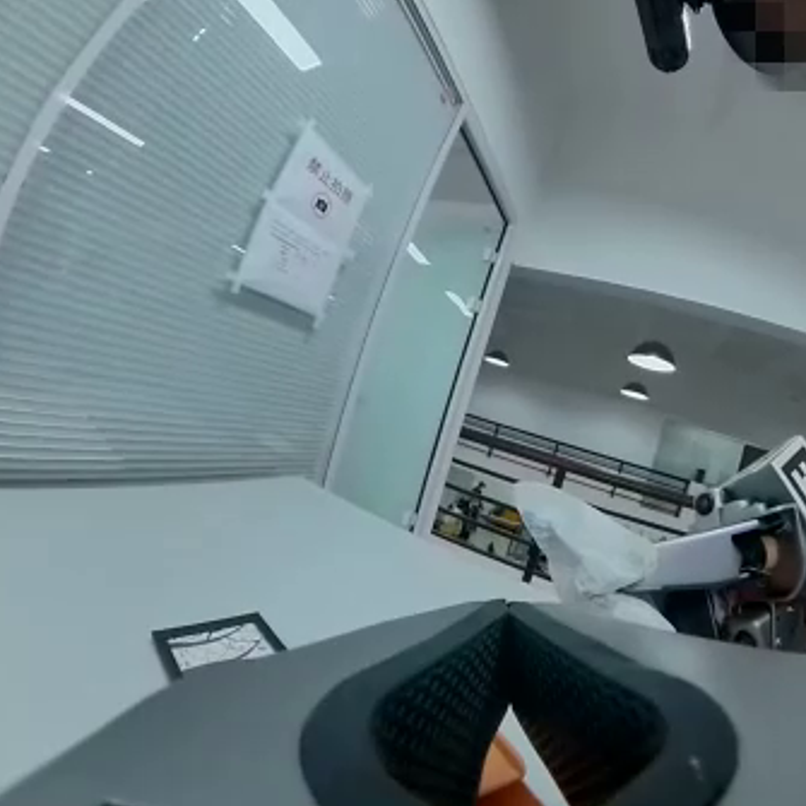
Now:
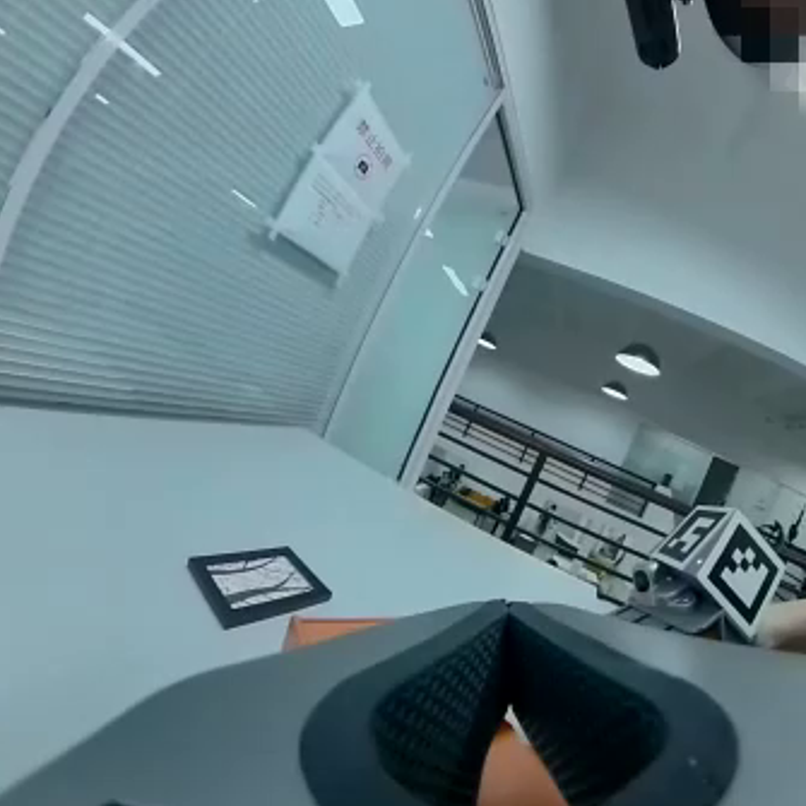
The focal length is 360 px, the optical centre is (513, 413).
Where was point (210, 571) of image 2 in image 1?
[171, 644]
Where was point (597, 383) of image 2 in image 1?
[615, 387]
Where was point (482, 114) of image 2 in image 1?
[444, 133]
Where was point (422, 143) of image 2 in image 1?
[383, 171]
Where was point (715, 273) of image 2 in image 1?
[715, 256]
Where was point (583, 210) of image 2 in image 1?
[569, 214]
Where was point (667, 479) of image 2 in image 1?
[700, 475]
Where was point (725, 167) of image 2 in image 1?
[707, 147]
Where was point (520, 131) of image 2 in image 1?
[490, 144]
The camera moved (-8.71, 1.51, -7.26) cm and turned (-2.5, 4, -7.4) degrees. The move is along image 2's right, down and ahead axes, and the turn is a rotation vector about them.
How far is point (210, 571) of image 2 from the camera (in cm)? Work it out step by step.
Match in image 1: (171, 644)
Lens distortion: too large to triangulate
Estimated depth: about 34.3 cm
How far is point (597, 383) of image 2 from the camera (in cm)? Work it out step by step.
Match in image 1: (615, 387)
Lens distortion: small
With the camera's turn undone = (615, 387) rotated by (2.5, -4, 7.4) degrees = (592, 383)
Shift in x = 592 - 597 = -5 px, too small to triangulate
Estimated depth: about 431.6 cm
